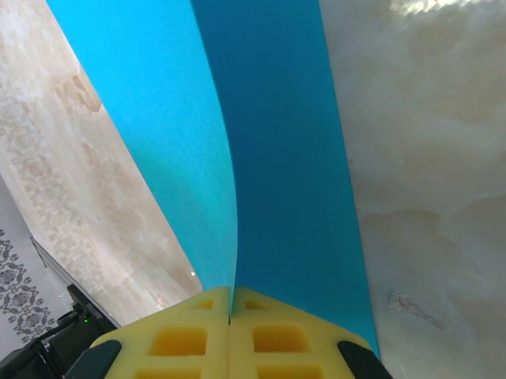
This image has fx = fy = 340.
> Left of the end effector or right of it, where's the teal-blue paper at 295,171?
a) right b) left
a
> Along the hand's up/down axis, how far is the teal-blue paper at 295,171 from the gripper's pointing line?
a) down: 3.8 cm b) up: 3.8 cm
b
